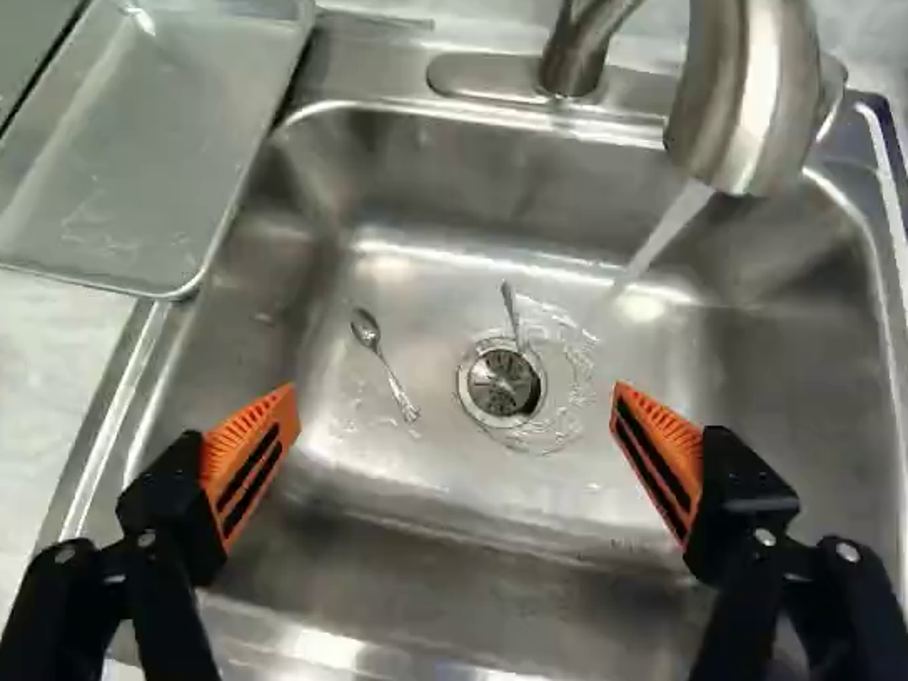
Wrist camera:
Question: One statement says the faucet is right of the image centre; another says it is left. Which should be accepted, the second or the first?
Answer: the first

Question: In the camera view, does sliding the drain away from the faucet mean moving it right or left?
Answer: left

Question: If this picture were rotated 90 degrees counterclockwise, which of the drain or the faucet would be further left?
Answer: the faucet

Question: If a curtain were drawn across the photo starting from the right edge, would the metal tray at column 114, row 176 be hidden before the centre is?
Answer: no

